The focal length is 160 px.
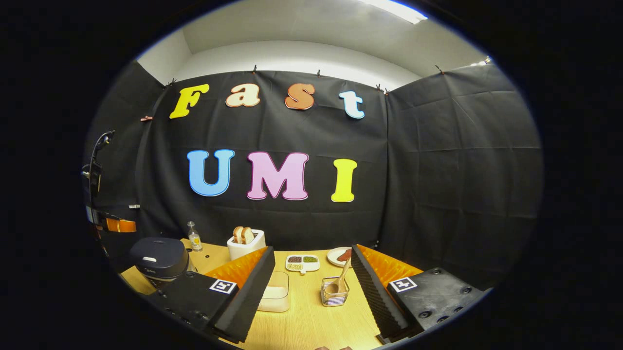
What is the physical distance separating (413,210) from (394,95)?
1104mm

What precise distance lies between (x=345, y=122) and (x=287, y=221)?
863 mm

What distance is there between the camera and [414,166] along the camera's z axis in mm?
902

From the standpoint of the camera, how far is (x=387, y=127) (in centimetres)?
114.2

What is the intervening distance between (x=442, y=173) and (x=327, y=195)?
768 millimetres

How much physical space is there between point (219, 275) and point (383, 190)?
1.18m

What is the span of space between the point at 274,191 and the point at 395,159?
2.971ft

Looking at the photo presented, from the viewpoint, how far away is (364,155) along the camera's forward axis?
1064mm

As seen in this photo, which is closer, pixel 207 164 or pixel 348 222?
pixel 207 164

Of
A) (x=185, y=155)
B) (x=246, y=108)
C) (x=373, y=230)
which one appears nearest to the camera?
(x=185, y=155)

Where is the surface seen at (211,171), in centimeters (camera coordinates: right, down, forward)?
(-61.1, -4.9, 80.5)

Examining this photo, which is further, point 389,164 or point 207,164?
point 389,164

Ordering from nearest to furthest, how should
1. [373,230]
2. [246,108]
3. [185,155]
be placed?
[185,155] < [246,108] < [373,230]

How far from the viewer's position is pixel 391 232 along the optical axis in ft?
3.21

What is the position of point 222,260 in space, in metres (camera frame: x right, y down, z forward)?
(-0.441, 0.458, 0.573)

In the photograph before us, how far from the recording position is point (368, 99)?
1.12 m

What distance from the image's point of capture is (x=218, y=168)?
32.34 inches

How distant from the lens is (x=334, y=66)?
112.1cm

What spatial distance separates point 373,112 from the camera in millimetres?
1115

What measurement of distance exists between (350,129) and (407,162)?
49.4cm

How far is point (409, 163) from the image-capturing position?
0.94 meters

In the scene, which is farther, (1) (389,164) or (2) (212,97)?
(1) (389,164)

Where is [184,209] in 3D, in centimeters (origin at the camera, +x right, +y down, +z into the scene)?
(-81.9, 22.4, 72.7)
